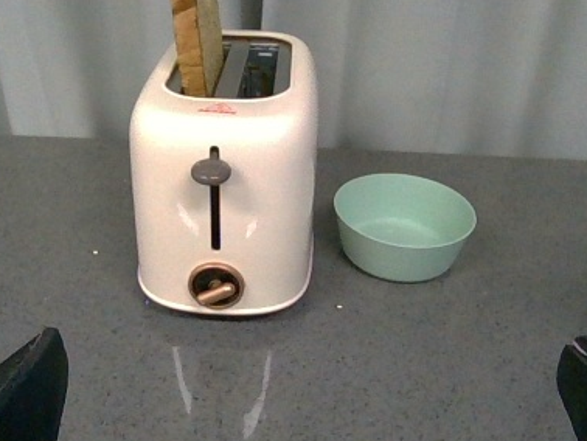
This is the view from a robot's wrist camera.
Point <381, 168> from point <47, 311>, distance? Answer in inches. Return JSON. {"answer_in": 15.9}
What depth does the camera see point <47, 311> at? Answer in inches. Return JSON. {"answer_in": 18.3}
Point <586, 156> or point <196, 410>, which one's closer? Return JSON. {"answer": "point <196, 410>"}
